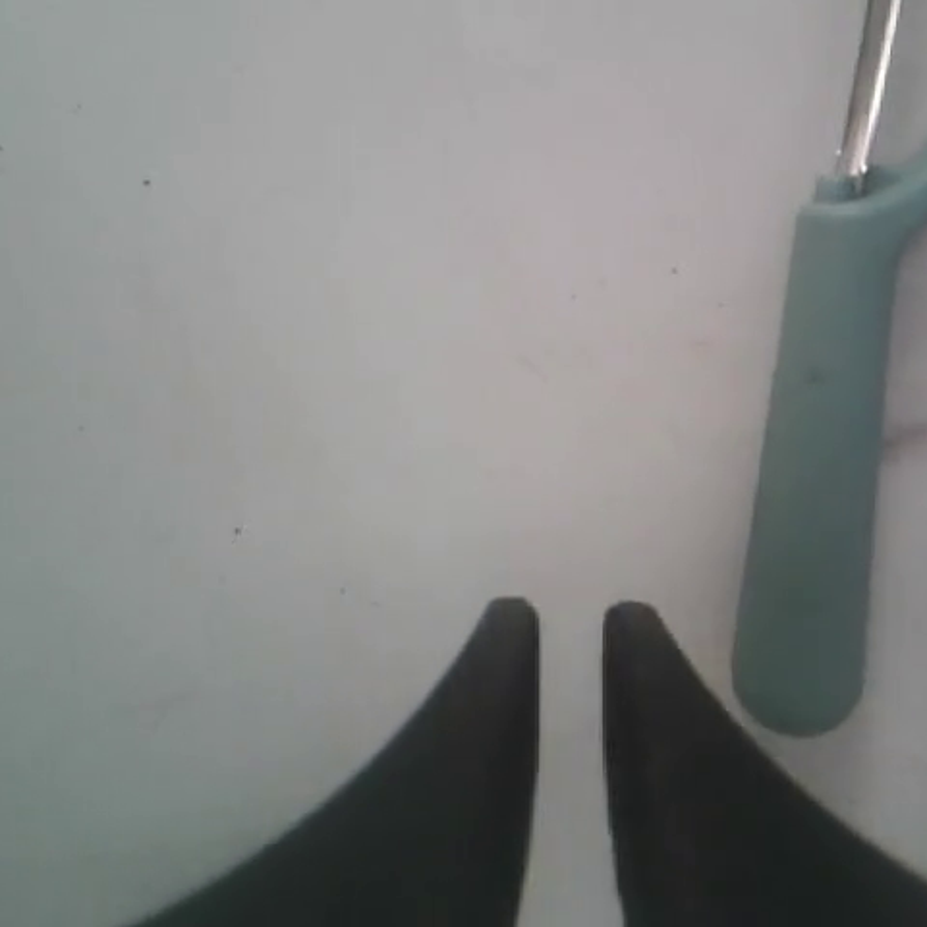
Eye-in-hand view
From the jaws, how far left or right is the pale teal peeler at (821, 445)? right 1.7 in
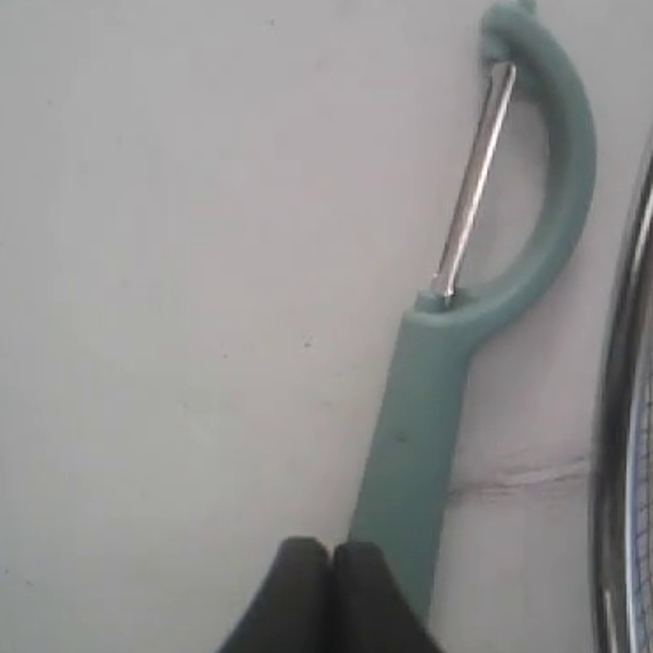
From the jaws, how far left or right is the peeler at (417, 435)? right 0.8 in
